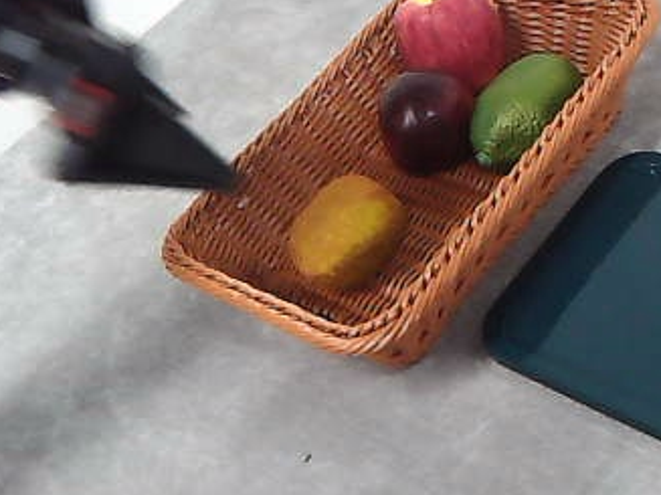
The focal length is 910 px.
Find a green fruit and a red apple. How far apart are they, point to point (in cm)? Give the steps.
Green fruit: at (522, 100), depth ≈ 51.4 cm
Red apple: at (445, 25), depth ≈ 56.1 cm
Difference across the image ≈ 7.2 cm
Depth difference = 56.1 − 51.4 = 4.7 cm
Straight-line distance = √(difference across the image² + depth difference²) = √(7.2² + 4.7²) = 8.6 cm
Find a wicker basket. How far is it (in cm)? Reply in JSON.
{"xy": [227, 257], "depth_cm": 55.9}
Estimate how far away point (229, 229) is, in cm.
56.2
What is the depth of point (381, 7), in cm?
74.2
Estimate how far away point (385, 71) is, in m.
0.610
